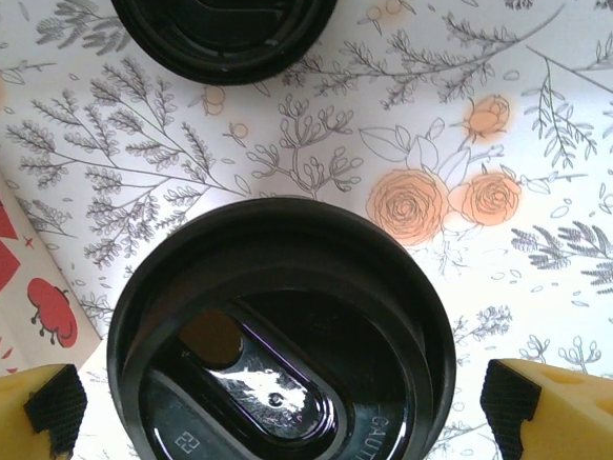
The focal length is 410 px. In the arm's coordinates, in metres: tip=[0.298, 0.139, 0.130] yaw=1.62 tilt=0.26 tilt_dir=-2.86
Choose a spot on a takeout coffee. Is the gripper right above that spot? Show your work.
Takeout coffee: at (281, 340)
Where the gripper would land: (287, 351)
Offset right in the picture ≈ -0.002 m
Offset up in the picture ≈ 0.003 m
Picture right, in the arm's axes = (cos(yaw), sin(yaw)) = (cos(1.62), sin(1.62)) = (-0.049, 0.999)
Picture up, in the arm's axes = (-sin(yaw), cos(yaw)) = (-0.999, -0.049)
Move = offset right × picture right + offset up × picture up = -0.002 × (-0.049, 0.999) + 0.003 × (-0.999, -0.049) = (-0.003, -0.002) m
New position = tip + move = (0.298, 0.139) + (-0.003, -0.002) = (0.295, 0.137) m
Length of the move = √((-0.003)² + (-0.002)²) = 0.004 m
Lined up (within 0.02 m)? 0.004 < 0.02, so yes
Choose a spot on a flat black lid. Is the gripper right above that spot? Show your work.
Flat black lid: at (224, 14)
Where the gripper would land: (287, 351)
Offset right in the picture ≈ -0.029 m
Offset up in the picture ≈ 0.108 m
Picture right, in the arm's axes = (cos(yaw), sin(yaw)) = (cos(1.62), sin(1.62)) = (-0.049, 0.999)
Picture up, in the arm's axes = (-sin(yaw), cos(yaw)) = (-0.999, -0.049)
Move = offset right × picture right + offset up × picture up = -0.029 × (-0.049, 0.999) + 0.108 × (-0.999, -0.049) = (-0.106, -0.034) m
New position = tip + move = (0.298, 0.139) + (-0.106, -0.034) = (0.192, 0.105) m
Length of the move = √((-0.106)² + (-0.034)²) = 0.111 m
Lined up (within 0.02 m)? 0.111 ≥ 0.02, so no
